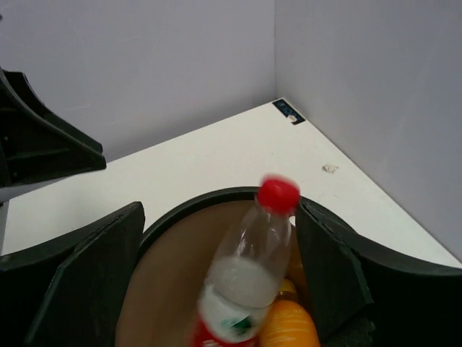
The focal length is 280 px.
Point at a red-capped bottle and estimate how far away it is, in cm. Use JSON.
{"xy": [247, 269], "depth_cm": 23.3}
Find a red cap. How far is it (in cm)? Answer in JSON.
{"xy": [278, 195], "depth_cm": 20.9}
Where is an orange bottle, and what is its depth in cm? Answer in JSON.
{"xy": [289, 327], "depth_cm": 27.8}
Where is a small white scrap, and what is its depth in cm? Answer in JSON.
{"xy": [328, 168], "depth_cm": 57.2}
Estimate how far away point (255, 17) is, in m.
0.62
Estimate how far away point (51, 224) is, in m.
0.56
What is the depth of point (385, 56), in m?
0.41
